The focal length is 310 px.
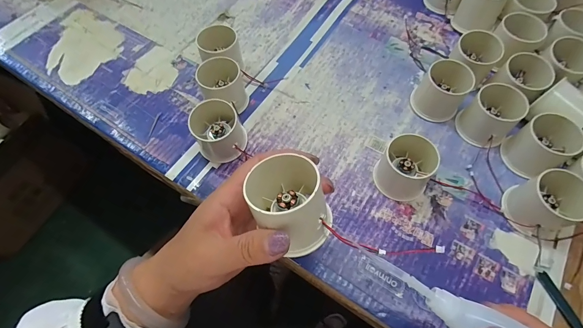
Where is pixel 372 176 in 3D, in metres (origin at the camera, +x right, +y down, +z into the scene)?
(0.090, 0.014, 0.347)

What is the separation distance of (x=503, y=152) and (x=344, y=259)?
0.732ft

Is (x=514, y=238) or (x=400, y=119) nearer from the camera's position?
(x=514, y=238)

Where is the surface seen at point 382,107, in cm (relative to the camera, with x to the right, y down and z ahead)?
(11.5, -7.1, 39.1)

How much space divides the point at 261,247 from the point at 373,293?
0.505 ft

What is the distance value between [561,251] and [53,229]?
1.42 metres

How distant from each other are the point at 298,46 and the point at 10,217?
1.08 meters

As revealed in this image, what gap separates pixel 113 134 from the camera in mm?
378

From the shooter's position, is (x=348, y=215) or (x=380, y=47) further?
(x=380, y=47)

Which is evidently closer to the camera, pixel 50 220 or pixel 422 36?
pixel 422 36

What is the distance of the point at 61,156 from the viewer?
1.03 metres

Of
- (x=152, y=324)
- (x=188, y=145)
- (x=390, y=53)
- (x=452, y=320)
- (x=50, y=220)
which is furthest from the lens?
(x=50, y=220)

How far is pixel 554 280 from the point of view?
0.29m

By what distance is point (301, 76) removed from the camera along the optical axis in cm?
41.6

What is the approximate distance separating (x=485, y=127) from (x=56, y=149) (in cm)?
117.2

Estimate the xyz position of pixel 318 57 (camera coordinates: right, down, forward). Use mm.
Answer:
(37, -146, 428)

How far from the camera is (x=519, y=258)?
30.4 cm

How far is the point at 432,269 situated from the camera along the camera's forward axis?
0.993ft

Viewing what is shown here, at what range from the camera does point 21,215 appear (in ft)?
3.28

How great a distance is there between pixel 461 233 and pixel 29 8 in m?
0.68

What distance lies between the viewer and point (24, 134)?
2.904ft

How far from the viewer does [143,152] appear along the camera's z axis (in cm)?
36.7

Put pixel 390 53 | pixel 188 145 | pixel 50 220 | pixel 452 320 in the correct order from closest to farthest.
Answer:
pixel 452 320 → pixel 188 145 → pixel 390 53 → pixel 50 220
